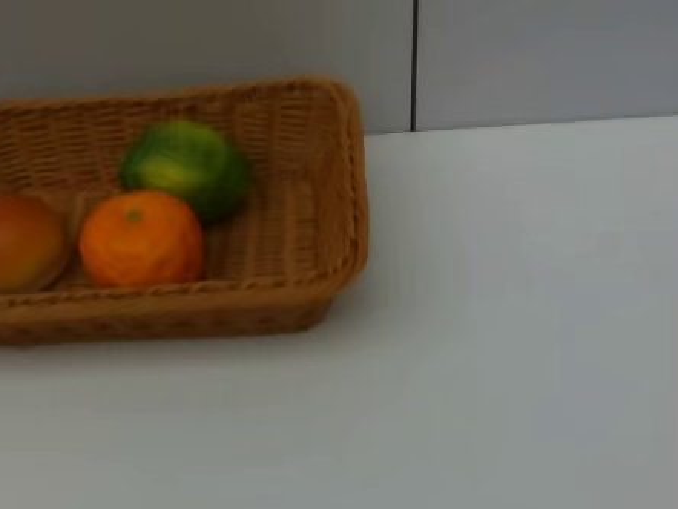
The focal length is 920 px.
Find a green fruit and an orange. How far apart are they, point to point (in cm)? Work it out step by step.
Green fruit: pixel (183, 160), depth ≈ 57.1 cm
Orange: pixel (143, 236), depth ≈ 53.2 cm
Gap in the image plane ≈ 5.6 cm
Depth gap = 57.1 − 53.2 = 3.9 cm
Distance = √(gap in the image plane² + depth gap²) = √(5.6² + 3.9²) = 6.8 cm
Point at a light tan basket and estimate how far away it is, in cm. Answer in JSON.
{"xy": [283, 256], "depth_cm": 58.9}
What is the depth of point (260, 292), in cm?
48.8
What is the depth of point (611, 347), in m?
0.53
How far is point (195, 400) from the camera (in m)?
0.54
